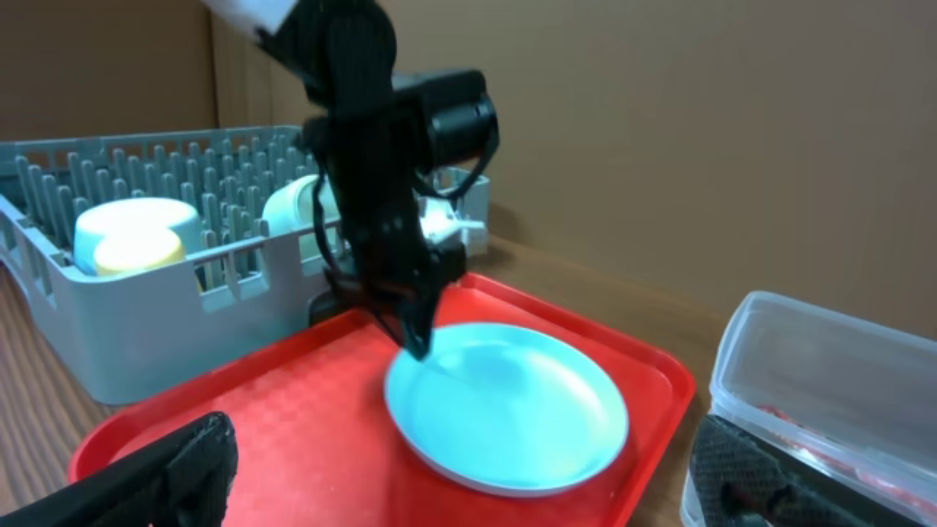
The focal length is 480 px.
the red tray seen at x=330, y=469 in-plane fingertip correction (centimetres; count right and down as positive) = -8.9, 18.3
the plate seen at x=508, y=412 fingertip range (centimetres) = 29.3
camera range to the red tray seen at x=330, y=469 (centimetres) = 31.2
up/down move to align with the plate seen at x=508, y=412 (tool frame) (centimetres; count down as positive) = 19.1
